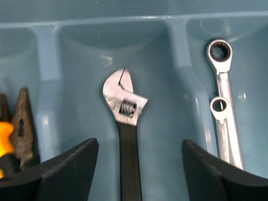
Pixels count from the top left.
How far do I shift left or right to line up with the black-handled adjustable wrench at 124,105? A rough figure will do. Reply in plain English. Taken left-right from the claw, the black-handled adjustable wrench at 124,105 is located 2cm left.
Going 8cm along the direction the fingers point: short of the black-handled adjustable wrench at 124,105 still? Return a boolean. False
